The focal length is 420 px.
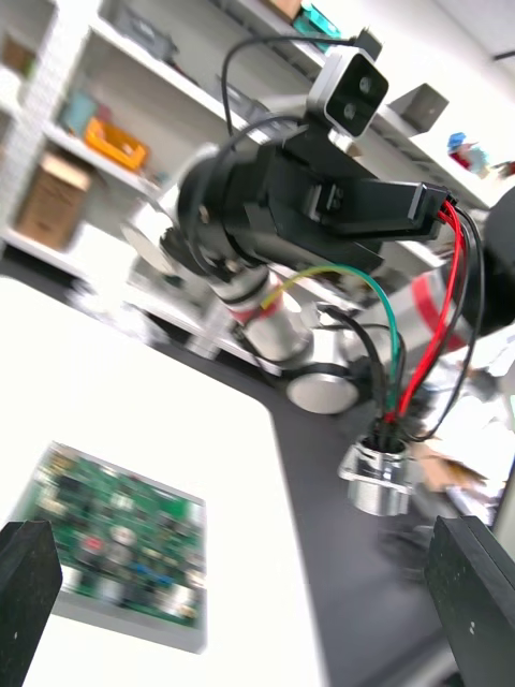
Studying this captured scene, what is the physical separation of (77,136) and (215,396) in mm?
1951

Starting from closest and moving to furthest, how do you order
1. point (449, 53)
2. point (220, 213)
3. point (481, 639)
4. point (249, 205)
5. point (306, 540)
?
1. point (481, 639)
2. point (249, 205)
3. point (220, 213)
4. point (306, 540)
5. point (449, 53)

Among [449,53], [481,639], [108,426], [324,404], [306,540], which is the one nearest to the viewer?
[481,639]

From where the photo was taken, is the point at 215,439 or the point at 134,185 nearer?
the point at 215,439

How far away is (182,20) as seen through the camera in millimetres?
2271

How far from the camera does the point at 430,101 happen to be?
86.09 inches

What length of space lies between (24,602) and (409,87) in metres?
3.03

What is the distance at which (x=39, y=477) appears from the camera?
0.40 metres

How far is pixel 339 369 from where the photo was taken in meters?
0.53

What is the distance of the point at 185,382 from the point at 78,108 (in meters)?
1.97

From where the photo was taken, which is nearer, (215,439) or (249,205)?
(249,205)

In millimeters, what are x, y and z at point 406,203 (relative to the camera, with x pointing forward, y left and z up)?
(219, -80, 73)

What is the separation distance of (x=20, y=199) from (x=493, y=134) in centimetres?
288.0

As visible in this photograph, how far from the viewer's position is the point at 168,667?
0.39 meters

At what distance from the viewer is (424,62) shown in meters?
2.45

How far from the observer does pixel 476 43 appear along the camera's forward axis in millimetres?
2461

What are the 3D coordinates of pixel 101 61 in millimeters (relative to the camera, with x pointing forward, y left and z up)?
(2317, 848, 1562)

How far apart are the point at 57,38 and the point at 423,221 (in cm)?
245.6

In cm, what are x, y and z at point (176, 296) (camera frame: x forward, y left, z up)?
(282.9, 51.9, 30.3)

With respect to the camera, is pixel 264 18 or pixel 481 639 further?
pixel 264 18

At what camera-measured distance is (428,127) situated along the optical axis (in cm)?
226.0

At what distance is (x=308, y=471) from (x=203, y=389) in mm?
1500

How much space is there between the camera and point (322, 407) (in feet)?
1.81
